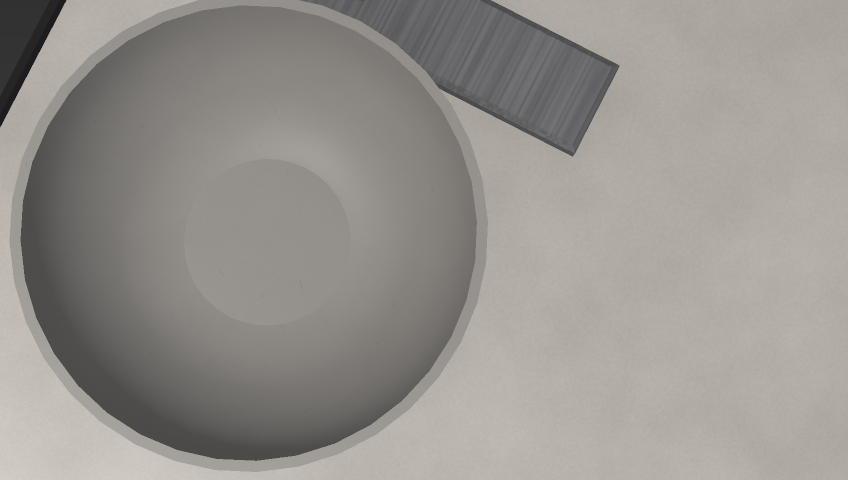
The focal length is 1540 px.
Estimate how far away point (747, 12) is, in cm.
47.6
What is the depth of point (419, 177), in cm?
45.3
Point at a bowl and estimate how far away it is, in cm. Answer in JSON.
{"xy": [248, 233], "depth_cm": 46.8}
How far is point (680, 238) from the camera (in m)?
0.472
